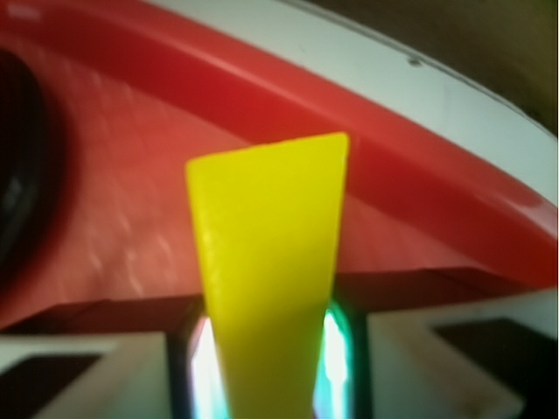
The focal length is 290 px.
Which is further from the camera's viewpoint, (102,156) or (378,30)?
(378,30)

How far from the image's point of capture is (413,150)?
65 mm

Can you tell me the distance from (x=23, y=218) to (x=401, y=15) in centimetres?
13.0

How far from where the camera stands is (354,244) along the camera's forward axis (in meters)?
0.079

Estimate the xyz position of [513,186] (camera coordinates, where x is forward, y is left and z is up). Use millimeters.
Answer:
(66, -61, 7)

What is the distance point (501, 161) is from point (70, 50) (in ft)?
0.467

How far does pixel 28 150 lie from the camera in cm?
6.2

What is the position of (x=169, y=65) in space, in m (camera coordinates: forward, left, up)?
(0.073, 0.025, 0.038)

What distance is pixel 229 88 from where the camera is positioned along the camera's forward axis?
0.071 metres

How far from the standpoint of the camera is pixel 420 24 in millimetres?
95

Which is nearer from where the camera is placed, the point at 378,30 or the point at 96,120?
the point at 96,120

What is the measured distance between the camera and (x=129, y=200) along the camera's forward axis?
2.94 inches

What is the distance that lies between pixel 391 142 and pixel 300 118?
22 millimetres

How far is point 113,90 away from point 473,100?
0.385 ft

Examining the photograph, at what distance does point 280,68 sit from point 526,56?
0.300 feet

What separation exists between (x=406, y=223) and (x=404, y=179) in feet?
0.055

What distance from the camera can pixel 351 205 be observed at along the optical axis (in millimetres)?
82

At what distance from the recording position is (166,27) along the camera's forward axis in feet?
0.223

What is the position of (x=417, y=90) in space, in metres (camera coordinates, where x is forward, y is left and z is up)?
(0.093, -0.051, 0.041)

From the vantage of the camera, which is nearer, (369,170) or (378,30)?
(369,170)

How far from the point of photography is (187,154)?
79 millimetres
